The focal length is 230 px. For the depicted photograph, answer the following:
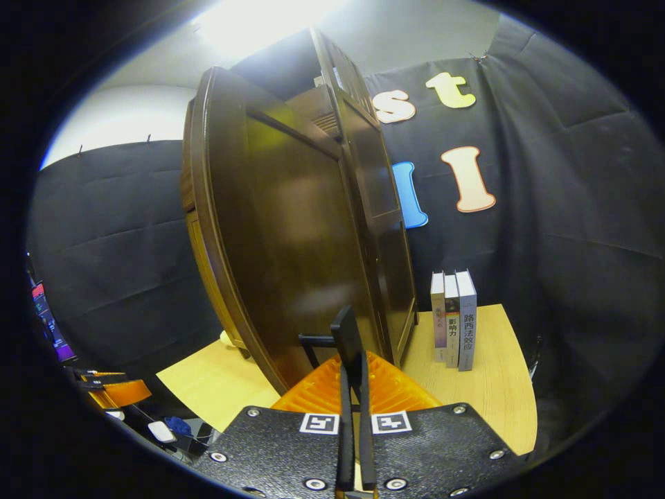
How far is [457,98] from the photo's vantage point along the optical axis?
638 millimetres

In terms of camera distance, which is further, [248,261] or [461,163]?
[461,163]

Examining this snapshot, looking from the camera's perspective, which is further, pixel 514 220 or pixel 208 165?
pixel 514 220

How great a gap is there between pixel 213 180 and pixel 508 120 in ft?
3.507

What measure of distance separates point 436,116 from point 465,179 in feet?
1.112

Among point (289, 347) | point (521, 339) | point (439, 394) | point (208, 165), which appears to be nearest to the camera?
point (208, 165)

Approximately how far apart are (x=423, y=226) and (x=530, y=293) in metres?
0.571

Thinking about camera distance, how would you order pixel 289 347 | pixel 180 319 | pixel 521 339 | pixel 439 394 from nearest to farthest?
1. pixel 289 347
2. pixel 439 394
3. pixel 521 339
4. pixel 180 319

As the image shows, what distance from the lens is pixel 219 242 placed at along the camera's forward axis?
0.098m

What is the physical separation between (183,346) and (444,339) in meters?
1.260

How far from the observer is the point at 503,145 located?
601 mm

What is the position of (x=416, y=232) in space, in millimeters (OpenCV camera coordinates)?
(304, -72, 760)

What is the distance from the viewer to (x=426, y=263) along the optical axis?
761mm

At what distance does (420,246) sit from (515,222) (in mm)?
412

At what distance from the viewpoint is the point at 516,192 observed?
612 millimetres

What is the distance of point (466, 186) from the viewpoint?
2.233ft

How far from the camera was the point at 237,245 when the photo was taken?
0.352 feet

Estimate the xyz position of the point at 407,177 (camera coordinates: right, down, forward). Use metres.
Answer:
(0.271, -0.306, 0.743)

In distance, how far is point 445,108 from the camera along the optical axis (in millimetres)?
667

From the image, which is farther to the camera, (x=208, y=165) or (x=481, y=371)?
(x=481, y=371)

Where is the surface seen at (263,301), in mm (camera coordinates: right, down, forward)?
(-39, 33, 117)

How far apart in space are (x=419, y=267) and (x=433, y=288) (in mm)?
404

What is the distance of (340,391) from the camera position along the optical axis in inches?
3.52
